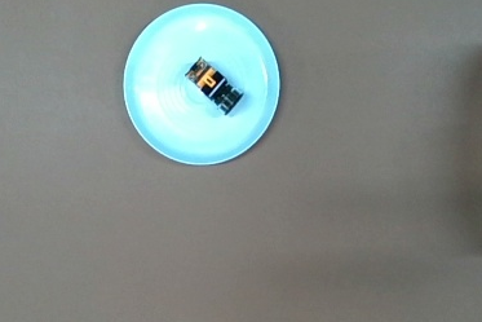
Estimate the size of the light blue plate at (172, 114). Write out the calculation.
Actual size ≈ 18.6 cm
Edges: (202, 4), (202, 164)
Size in the image = 164 - 4 = 160 px
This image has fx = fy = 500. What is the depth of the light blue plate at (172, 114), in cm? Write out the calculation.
Distance = focal length × actual size / size in the image = 500 × 18.6 / 160 = 58.1 cm
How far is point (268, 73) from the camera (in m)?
0.592
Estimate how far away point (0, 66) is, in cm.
61.8
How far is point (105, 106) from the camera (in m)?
0.621
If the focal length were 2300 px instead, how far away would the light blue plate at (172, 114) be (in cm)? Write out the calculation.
Distance = focal length × actual size / size in the image = 2300 × 18.6 / 160 = 267.4 cm
